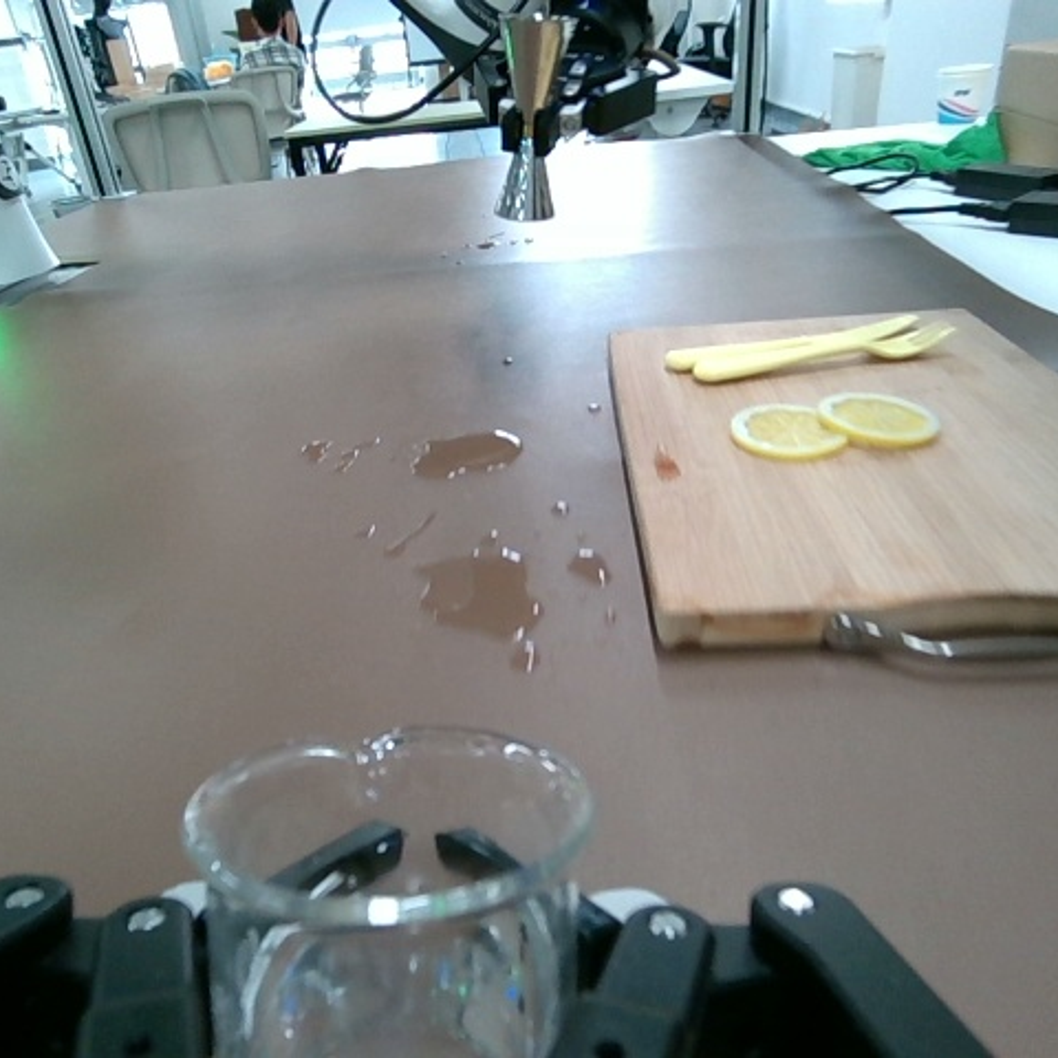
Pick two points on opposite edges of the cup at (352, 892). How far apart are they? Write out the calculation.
Physical size ≈ 4.9 cm
Endpoints: (208, 892), (576, 892)
Size in the image = 576 - 208 = 368 px
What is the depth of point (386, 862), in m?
0.150
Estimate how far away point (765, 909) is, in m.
0.108
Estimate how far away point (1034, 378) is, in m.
0.466
